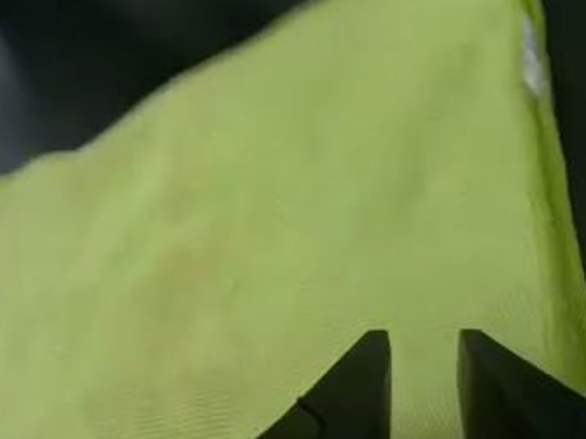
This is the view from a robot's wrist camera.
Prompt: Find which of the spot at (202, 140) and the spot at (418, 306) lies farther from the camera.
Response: the spot at (202, 140)

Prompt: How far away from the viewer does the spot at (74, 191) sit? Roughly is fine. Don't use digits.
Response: two hundred seventy-seven millimetres

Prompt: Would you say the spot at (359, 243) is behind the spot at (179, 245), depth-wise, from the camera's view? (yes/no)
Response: no

